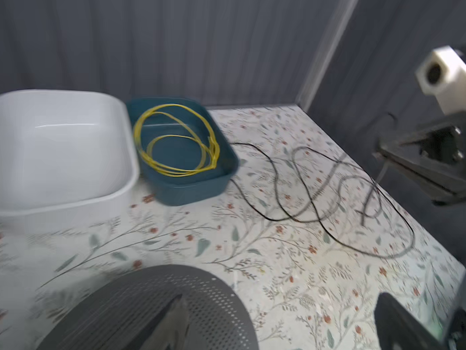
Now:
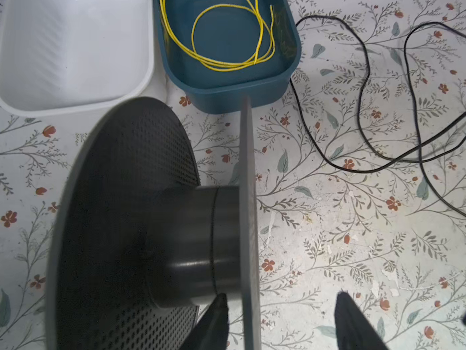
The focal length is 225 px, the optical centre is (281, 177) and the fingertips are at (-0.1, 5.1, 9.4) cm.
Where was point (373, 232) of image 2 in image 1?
[306, 270]
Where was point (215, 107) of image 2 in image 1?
[180, 199]
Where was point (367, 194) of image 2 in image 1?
[296, 246]
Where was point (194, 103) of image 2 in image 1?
[159, 199]
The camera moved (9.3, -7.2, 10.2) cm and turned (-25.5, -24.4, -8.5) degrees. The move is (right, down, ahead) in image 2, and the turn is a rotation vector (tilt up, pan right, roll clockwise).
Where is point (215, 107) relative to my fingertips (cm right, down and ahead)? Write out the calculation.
Same point in image 1: (180, 199)
Lens distortion: small
With the camera's turn undone = (180, 199) rotated by (25.5, 24.4, 8.5) degrees = (286, 89)
Parallax in x = 286 - 215 = 71 px
Pixels from centre = 286 - 281 = 5 px
Depth = (focal length · move right - pixels from centre · move ahead) / parallax = (225 · 9.3 - 5 · 10.2) / 71 = (2092.5 - 51) / 71 = 2041.5 / 71 = 28.8 cm
Right of the camera ≈ -8.4 cm
Down from the camera ≈ -8.4 cm
From the fingertips = (right, down, depth) - fingertips = (-8.4, -8.4, 28.8) - (-0.1, 5.1, 9.4) = (-8.3, -13.5, 19.4) cm
Is that point where the fingertips would close? no
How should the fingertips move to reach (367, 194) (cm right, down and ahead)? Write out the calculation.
Same point in image 1: (296, 246)
Lens distortion: small, but non-square pixels can throw off triangulation
Depth by eye ≈ 30.2 cm
Right of the camera ≈ 11.6 cm
Down from the camera ≈ 2.1 cm
From the fingertips = (right, down, depth) - fingertips = (11.6, 2.1, 30.2) - (-0.1, 5.1, 9.4) = (11.7, -3.0, 20.8) cm
Is that point where the fingertips would close? no
